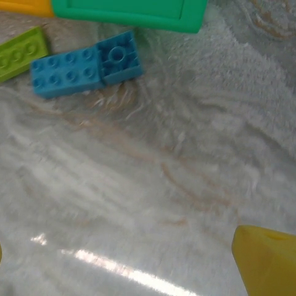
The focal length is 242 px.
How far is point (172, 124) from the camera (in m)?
0.203
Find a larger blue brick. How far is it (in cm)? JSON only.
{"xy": [65, 73], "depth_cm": 20.6}
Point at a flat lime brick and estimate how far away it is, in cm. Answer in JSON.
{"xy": [17, 54], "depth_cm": 23.4}
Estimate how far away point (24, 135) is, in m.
0.237
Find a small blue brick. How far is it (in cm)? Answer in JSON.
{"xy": [119, 58], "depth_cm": 20.0}
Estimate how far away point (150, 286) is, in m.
0.200
